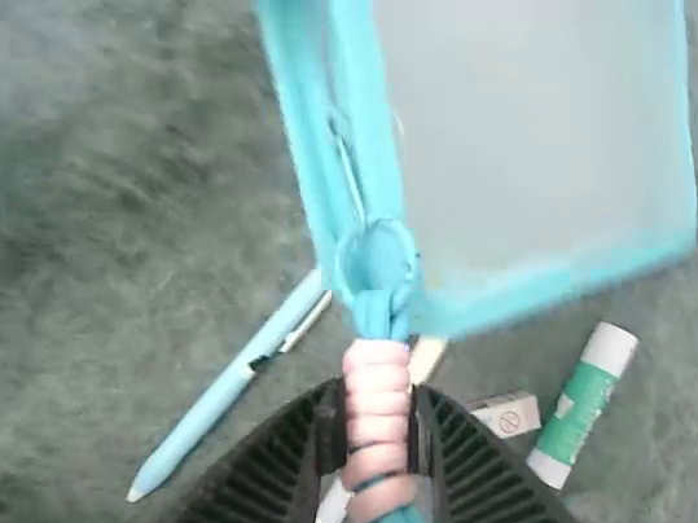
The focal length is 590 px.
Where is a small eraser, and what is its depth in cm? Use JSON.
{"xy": [501, 417], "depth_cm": 28.3}
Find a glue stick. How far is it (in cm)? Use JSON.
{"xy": [579, 405], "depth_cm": 28.5}
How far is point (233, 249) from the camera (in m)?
0.258
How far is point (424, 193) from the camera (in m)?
0.261
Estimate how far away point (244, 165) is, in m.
0.259
